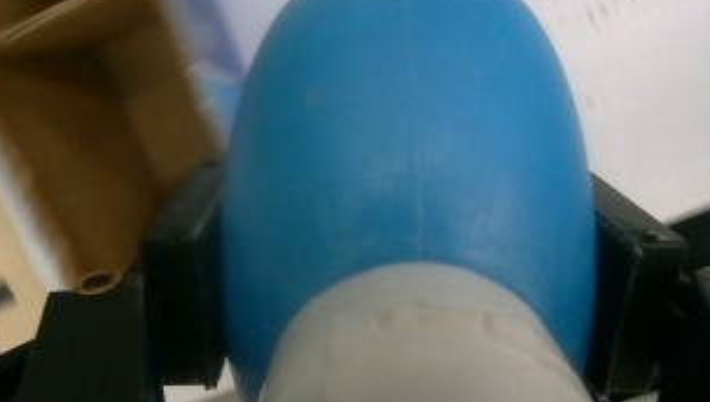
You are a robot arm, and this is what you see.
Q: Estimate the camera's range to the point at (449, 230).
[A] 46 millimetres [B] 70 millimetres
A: B
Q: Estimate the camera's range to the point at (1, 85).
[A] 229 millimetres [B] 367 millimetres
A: A
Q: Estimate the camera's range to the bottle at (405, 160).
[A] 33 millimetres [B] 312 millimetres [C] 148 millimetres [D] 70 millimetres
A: D
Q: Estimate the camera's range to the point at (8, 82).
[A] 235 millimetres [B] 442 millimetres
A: A
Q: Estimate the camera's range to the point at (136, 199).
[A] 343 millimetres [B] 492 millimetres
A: A
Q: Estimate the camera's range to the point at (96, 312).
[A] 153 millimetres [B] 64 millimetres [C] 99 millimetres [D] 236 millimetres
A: B
